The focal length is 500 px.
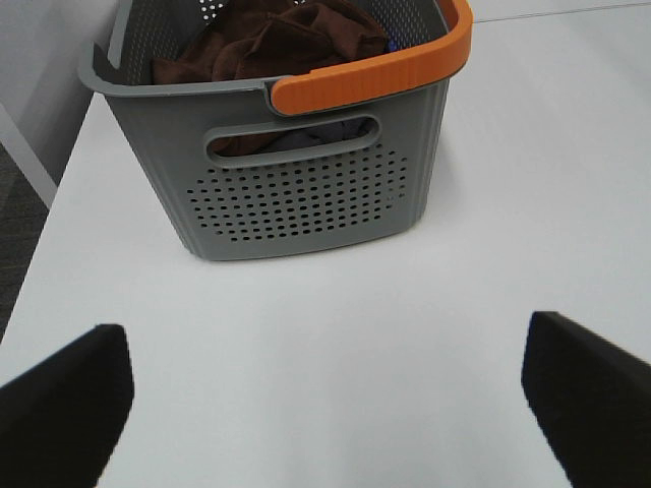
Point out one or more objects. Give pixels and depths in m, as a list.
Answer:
- basket (305,193): 0.385 m
- towel (284,42): 0.477 m

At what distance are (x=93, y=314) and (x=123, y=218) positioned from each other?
110mm

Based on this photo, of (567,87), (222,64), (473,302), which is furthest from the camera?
(567,87)

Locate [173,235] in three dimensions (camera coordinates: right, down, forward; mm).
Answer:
(-143, 13, 479)

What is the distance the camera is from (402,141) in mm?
366

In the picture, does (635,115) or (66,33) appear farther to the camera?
(66,33)

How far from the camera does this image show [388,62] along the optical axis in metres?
0.305

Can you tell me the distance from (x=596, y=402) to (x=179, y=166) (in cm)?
31.0

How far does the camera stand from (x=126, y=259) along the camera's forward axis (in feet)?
1.520

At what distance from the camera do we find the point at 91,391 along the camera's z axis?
3.98 inches

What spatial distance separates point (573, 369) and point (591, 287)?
1.158 feet

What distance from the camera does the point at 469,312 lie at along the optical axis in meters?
0.403

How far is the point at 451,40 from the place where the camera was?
31.4 cm

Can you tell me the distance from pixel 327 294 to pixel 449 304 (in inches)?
3.95

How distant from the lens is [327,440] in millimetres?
346

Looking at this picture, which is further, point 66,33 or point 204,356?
point 66,33

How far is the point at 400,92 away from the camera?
32.2 centimetres

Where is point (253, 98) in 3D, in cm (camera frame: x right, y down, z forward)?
(-4.3, -7.6, 30.9)
